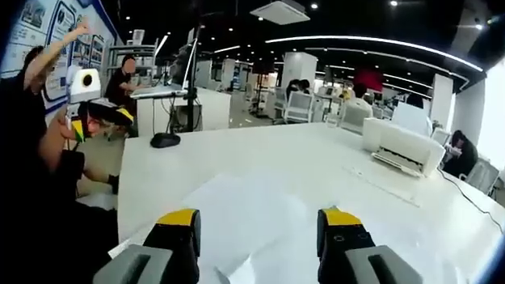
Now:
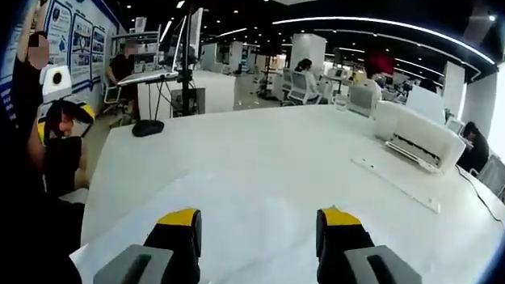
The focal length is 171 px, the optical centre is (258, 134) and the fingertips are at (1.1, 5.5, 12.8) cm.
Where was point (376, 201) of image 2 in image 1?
[365, 199]
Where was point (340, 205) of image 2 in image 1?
[339, 205]
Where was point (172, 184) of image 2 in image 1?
[200, 188]
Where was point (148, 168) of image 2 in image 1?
[174, 175]
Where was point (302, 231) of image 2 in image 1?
[308, 218]
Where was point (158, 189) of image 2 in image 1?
[187, 194]
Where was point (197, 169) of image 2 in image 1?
[216, 175]
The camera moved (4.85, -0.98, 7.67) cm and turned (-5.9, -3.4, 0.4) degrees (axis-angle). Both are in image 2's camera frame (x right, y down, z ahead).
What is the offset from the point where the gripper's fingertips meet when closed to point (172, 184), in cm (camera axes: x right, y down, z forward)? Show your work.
Same point in image 1: (200, 188)
Lens distortion: too large to triangulate
Estimated depth ≈ 25.0 cm
Right of the camera ≈ -14.3 cm
Down from the camera ≈ 8.4 cm
Offset = (right, down, depth) - fingertips = (-14.3, 8.4, 25.0) - (1.1, 5.5, 12.8) = (-15.4, 2.9, 12.2) cm
Between the fingers? no
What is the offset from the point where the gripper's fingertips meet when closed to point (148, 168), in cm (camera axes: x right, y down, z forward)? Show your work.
Same point in image 1: (174, 175)
Lens distortion: too large to triangulate
Estimated depth ≈ 27.5 cm
Right of the camera ≈ -21.3 cm
Down from the camera ≈ 6.6 cm
Offset = (right, down, depth) - fingertips = (-21.3, 6.6, 27.5) - (1.1, 5.5, 12.8) = (-22.4, 1.1, 14.7) cm
Between the fingers? no
